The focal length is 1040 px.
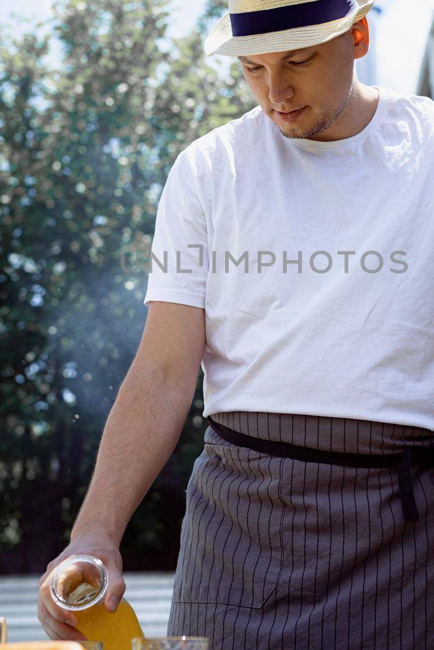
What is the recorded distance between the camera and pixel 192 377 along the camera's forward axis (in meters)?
1.91

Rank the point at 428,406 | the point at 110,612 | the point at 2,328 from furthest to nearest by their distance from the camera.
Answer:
the point at 2,328, the point at 428,406, the point at 110,612

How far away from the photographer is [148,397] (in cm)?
182

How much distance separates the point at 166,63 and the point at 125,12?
1.51ft

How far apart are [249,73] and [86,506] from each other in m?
0.83

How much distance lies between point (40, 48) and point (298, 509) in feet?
20.0

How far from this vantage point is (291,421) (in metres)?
1.74

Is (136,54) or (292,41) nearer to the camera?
(292,41)

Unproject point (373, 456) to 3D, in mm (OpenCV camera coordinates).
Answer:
(257, 217, 1713)

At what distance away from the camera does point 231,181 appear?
6.33ft

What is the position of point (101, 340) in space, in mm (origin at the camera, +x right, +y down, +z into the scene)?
(-713, 93, 6490)

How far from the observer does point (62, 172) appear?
6832 mm

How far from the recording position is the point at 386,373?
5.73ft

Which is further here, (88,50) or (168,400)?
(88,50)

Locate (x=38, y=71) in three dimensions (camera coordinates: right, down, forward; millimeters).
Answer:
(-1232, -1752, 7127)

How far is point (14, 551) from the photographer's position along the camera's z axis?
6717 mm

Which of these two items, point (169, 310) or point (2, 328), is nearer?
point (169, 310)

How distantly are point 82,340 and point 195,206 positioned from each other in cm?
465

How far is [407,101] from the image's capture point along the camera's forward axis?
6.56 ft

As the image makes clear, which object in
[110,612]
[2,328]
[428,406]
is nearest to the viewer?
[110,612]

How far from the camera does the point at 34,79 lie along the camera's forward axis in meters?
7.10

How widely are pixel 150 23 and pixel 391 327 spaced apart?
6027 mm

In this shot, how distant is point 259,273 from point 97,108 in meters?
5.32
